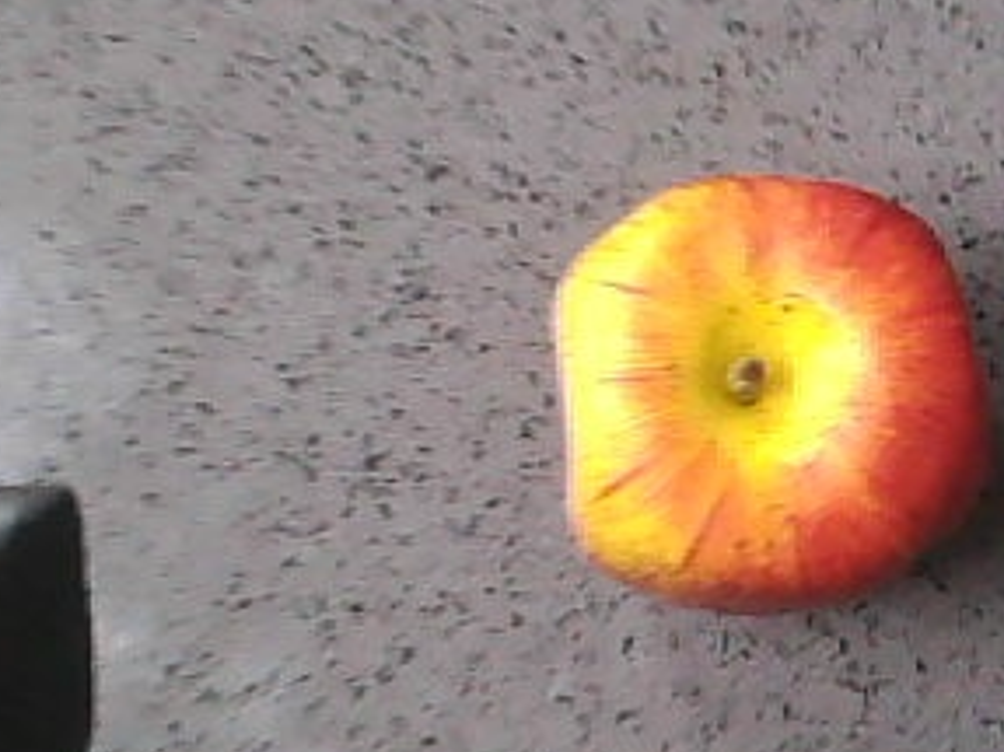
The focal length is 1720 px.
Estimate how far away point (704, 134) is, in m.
0.321
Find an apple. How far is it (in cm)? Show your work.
Pixel: (771, 376)
Edges: (758, 177), (788, 606)
Apparent size = sqrt((788 - 758)^2 + (606 - 177)^2) = 430 px
Physical size ≈ 6.2 cm
Distance = focal length * physical size / apparent size = 1720 * 6.2 / 430 = 24.8 cm
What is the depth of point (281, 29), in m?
0.331
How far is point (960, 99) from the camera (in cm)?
32.1
